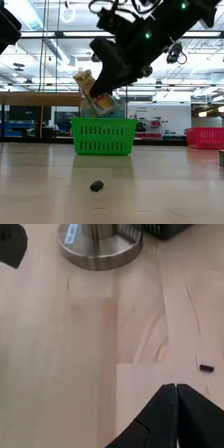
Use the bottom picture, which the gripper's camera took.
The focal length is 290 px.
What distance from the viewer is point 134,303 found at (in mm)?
293

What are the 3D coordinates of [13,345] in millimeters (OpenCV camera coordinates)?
(-87, 9, 274)

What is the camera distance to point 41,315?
293mm

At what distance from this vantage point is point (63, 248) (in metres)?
0.33

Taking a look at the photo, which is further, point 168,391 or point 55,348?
point 55,348

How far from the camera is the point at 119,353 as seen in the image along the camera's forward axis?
0.26 m

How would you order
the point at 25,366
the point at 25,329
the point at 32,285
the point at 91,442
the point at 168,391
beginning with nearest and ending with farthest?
the point at 168,391, the point at 91,442, the point at 25,366, the point at 25,329, the point at 32,285

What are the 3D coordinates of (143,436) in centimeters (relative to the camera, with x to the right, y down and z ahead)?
(0.7, 2.3, 6.5)

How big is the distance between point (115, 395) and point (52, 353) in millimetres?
71

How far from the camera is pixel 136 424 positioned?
0.07 meters

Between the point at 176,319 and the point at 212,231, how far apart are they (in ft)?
0.51

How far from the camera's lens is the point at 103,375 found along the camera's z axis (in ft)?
0.81

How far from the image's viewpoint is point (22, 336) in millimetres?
279

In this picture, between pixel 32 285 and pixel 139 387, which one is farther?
pixel 32 285

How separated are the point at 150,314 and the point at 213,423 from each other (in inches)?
8.60

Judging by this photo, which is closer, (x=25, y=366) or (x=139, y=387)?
(x=139, y=387)

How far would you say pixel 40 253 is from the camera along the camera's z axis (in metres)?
0.35

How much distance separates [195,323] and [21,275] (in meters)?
0.19

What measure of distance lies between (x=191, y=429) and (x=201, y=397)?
0.02 m

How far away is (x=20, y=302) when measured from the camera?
30.7cm

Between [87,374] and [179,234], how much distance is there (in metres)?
0.22

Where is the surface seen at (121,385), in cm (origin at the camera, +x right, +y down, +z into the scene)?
(0.9, 4.0, 23.9)

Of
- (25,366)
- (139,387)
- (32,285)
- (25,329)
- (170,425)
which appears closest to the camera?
(170,425)
